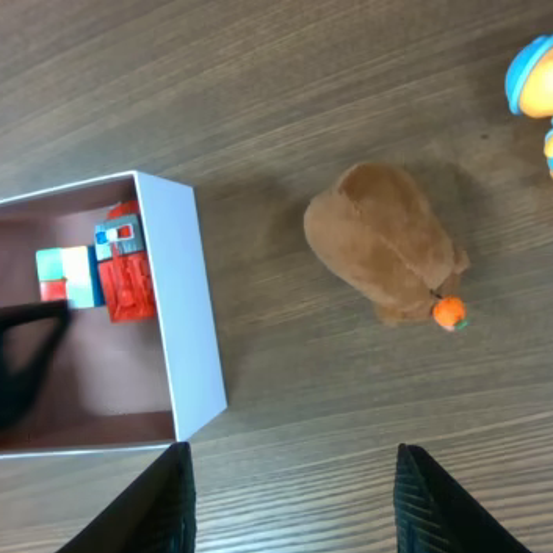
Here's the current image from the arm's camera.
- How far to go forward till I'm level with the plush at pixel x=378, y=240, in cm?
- Still 22.3 cm.
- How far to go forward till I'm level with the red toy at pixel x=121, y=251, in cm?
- Still 27.6 cm.
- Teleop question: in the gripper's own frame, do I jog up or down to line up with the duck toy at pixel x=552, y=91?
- It's up.
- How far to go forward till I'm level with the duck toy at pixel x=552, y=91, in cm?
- Still 27.4 cm.
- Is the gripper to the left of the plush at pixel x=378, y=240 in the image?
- Yes.
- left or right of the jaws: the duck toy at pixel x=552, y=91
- Looks like right.
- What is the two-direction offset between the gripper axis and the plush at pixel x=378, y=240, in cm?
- The gripper should go 4.7 cm right and 3.7 cm down.
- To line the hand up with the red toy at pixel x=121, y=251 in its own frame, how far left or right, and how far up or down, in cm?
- Move 13.3 cm left and 6.5 cm down.
